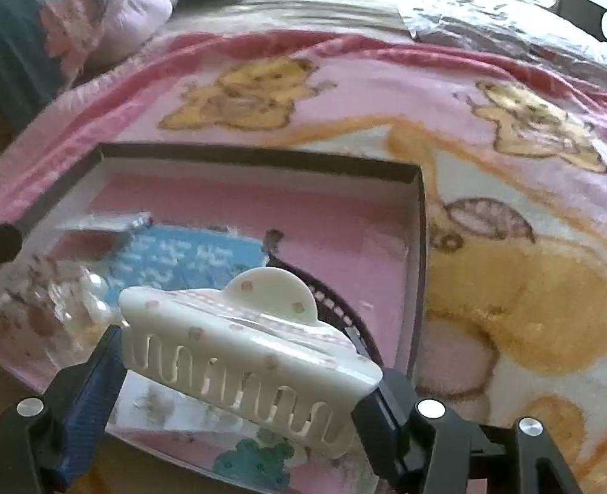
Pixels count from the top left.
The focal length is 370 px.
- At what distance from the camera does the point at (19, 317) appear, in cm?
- 18.5 centimetres
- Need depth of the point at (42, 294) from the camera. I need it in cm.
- 19.5 centimetres
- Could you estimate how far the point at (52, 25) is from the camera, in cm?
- 37.1 centimetres
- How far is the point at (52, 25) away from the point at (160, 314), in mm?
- 537 millimetres
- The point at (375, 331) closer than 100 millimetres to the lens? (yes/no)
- no
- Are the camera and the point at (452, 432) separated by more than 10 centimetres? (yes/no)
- no
